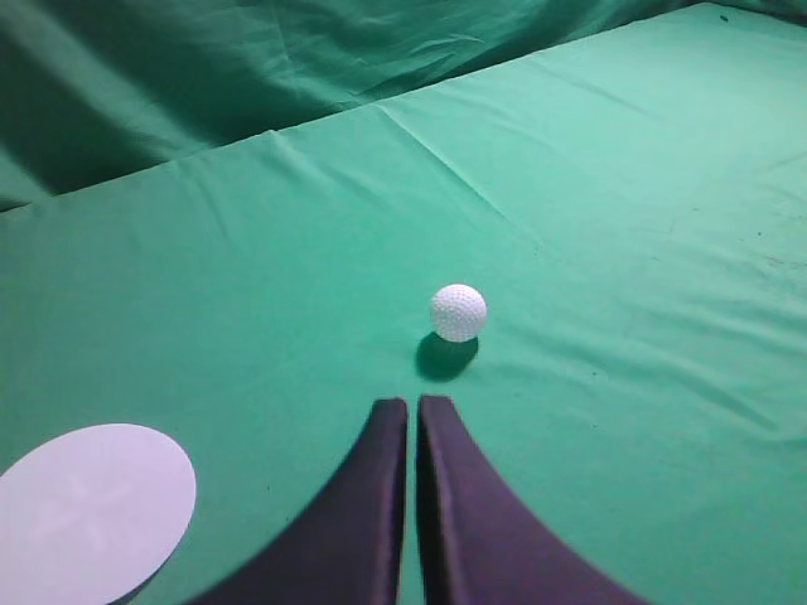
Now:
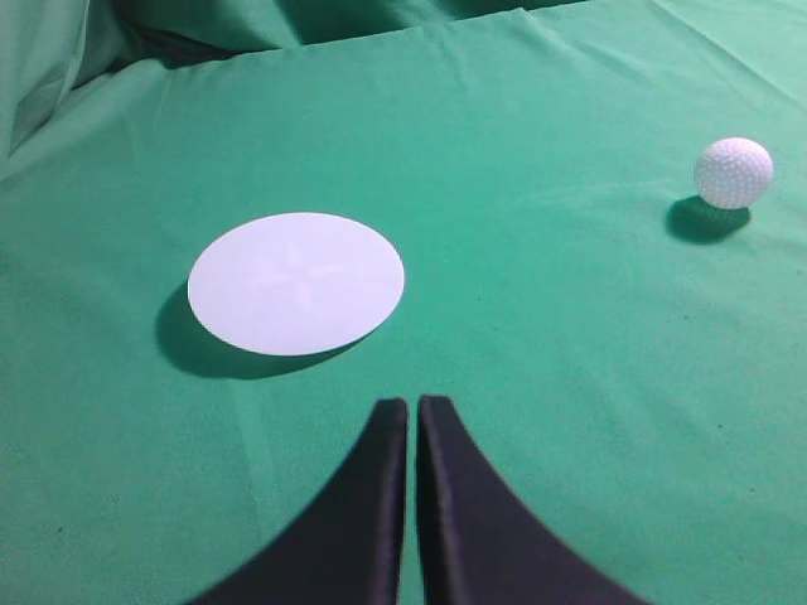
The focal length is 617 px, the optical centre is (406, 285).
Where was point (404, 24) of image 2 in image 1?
[157, 160]
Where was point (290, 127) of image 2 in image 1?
[52, 309]
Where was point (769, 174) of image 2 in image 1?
[483, 314]
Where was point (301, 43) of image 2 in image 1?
[51, 194]
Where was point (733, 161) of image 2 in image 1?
[454, 310]
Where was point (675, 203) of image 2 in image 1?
[421, 341]
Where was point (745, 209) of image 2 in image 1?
[475, 339]
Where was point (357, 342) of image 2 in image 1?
[156, 573]
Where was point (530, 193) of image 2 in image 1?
[301, 351]
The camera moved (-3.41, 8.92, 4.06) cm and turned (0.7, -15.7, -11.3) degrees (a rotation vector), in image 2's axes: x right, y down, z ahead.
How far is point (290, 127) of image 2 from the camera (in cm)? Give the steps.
In image 1: (52, 309)
Lens distortion: small
Corrected for the turn = (52, 309) rotated by (-0.7, 15.7, 11.3) degrees = (251, 267)
Disparity in y = 267 − 127 = 140 px
Pixels from centre = 267 − 285 = -18 px
Depth = (focal length × move down − pixels from centre × move ahead) ÷ disparity = (617 × 8.92 − (-18) × 4.06) ÷ 140 = (5503.64 − (-73.08)) ÷ 140 = 5576.72 ÷ 140 = 39.8 cm
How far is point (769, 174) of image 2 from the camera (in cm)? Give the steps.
In image 1: (483, 314)
Lens distortion: small
Corrected for the turn = (483, 314) rotated by (-0.7, 15.7, 11.3) degrees = (656, 357)
Disparity in y = 357 − 174 = 183 px
Pixels from centre = 357 − 285 = 72 px
Depth = (focal length × move down − pixels from centre × move ahead) ÷ disparity = (617 × 8.92 − 72 × 4.06) ÷ 183 = (5503.64 − 292.32) ÷ 183 = 5211.32 ÷ 183 = 28.5 cm
